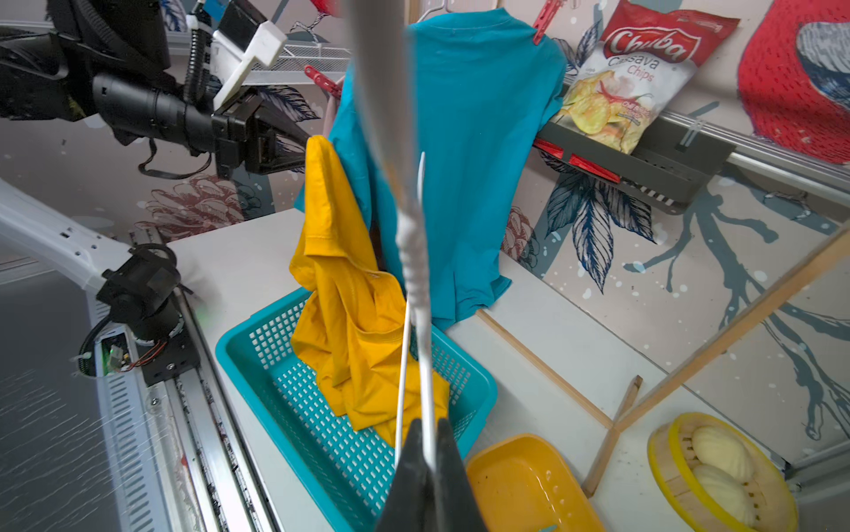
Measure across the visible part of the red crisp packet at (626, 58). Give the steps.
True span: about 16.3 cm
Edge pixels: (598, 41), (679, 89)
Span in pixels = sqrt((679 - 598)^2 + (89 - 41)^2) = 94 px
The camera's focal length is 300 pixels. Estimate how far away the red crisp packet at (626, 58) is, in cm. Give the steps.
Distance = focal length * true span / span in pixels = 300 * 16.3 / 94 = 52.0 cm
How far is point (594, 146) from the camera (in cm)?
49.7
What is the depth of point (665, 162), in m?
0.524
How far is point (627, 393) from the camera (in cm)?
58.0
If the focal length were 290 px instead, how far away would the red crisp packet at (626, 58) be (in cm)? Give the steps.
Distance = focal length * true span / span in pixels = 290 * 16.3 / 94 = 50.3 cm
